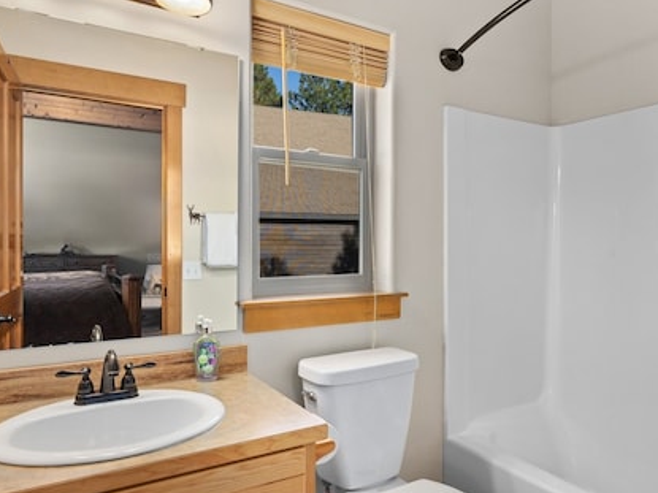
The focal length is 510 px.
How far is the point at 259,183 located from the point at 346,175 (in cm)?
38

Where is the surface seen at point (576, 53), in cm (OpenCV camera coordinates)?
(120, -94, 243)

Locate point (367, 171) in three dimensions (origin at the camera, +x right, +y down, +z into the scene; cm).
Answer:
(16, -31, 210)

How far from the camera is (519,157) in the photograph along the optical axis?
2338 mm

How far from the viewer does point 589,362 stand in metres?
2.27

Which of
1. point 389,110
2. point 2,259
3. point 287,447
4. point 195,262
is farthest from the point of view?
point 389,110

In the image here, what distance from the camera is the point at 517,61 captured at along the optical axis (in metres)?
2.40

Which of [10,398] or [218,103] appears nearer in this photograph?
[10,398]

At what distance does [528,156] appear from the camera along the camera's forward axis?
7.78ft

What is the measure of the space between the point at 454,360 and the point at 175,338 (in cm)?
116

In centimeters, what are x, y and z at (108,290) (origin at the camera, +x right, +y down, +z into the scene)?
(-65, 13, 153)

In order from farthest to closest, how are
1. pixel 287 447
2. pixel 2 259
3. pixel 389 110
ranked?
pixel 389 110, pixel 2 259, pixel 287 447

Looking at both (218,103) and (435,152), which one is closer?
(218,103)

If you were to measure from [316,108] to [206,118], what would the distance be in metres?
0.54

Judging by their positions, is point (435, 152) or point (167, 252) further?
point (435, 152)

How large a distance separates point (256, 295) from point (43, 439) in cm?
80

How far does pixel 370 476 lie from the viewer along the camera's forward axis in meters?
1.74

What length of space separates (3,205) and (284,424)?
3.09 feet

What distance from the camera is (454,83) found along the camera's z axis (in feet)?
7.14

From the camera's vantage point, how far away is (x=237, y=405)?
137 cm

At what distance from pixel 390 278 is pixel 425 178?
1.45 ft

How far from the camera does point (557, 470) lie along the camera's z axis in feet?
7.22

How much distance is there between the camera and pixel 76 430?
1313mm
